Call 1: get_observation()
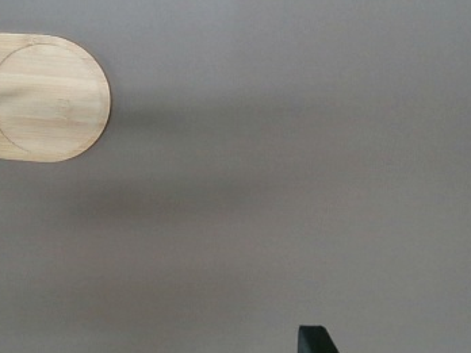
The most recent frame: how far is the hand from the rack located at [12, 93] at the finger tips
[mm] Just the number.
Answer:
437
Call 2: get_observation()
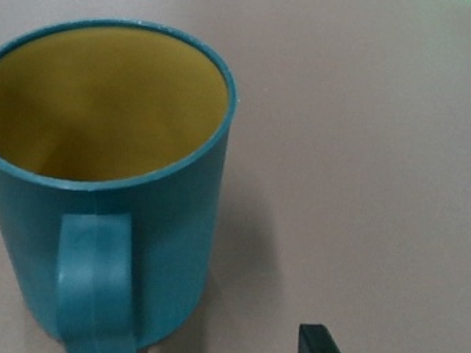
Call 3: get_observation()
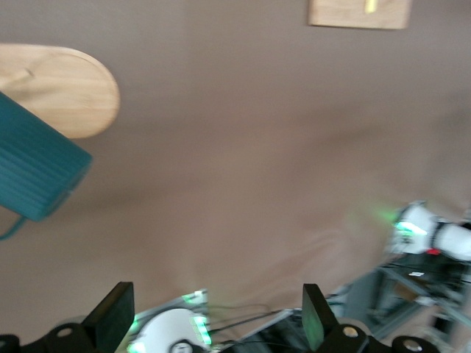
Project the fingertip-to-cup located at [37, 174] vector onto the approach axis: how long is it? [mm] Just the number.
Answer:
75
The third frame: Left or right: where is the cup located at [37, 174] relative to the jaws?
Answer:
left
